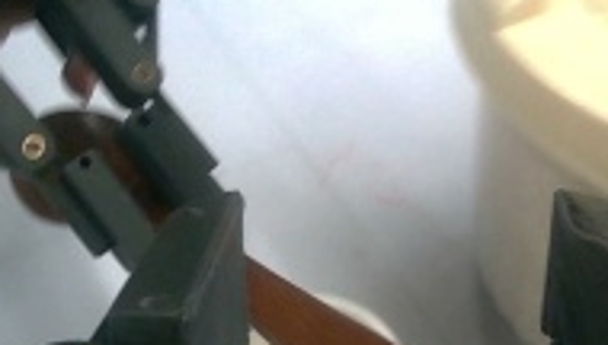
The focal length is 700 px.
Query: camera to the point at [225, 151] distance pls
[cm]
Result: 37.0 centimeters
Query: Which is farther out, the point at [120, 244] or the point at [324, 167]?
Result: the point at [324, 167]
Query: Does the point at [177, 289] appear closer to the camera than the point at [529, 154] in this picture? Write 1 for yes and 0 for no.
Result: 1
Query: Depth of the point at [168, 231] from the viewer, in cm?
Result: 9.1 centimeters
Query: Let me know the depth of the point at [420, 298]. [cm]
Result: 29.4 centimeters
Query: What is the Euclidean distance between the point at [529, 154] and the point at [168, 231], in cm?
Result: 13.3 centimeters
